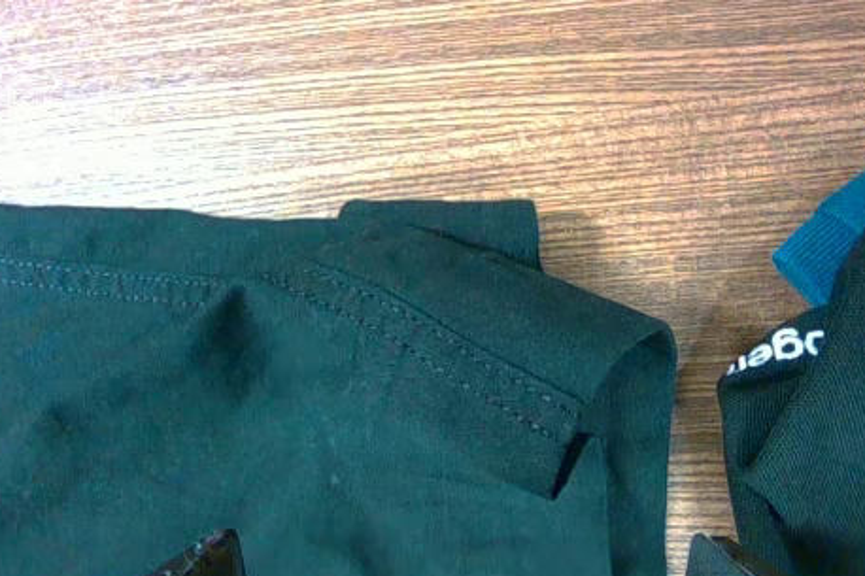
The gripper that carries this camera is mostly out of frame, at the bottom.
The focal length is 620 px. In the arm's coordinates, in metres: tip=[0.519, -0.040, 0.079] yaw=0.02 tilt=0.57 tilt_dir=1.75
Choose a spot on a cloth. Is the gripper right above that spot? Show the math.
Cloth: at (331, 386)
Where the gripper would land: (510, 498)
Error right in the image ≈ -0.050 m
Error up in the image ≈ 0.031 m
Image right, in the arm's axes = (cos(yaw), sin(yaw)) = (cos(0.02), sin(0.02)) = (1.000, 0.020)
Image up, in the arm's axes = (-sin(yaw), cos(yaw)) = (-0.020, 1.000)
Move = error right · image right + error up · image up = -0.050 · (1.000, 0.020) + 0.031 · (-0.020, 1.000) = (-0.051, 0.030) m
New position = tip + move = (0.519, -0.040) + (-0.051, 0.030) = (0.468, -0.010) m
Length of the move = √((-0.051)² + 0.030²) = 0.059 m
Lined up (within 0.02 m)? 0.059 ≥ 0.02, so no
